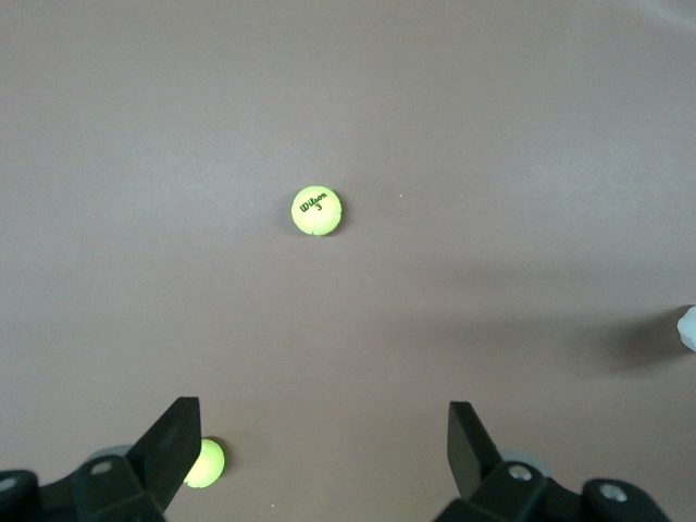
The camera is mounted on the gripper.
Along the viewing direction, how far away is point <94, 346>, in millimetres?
Roughly 651 mm.
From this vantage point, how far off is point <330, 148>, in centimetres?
Around 61.3 cm.
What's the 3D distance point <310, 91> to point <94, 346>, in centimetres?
They're about 51.0 cm apart.
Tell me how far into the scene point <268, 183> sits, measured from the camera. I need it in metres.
Roughly 0.620 m from the viewpoint.
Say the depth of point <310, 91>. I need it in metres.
It's roughly 0.605 m from the lens.
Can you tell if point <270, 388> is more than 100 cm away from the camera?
no
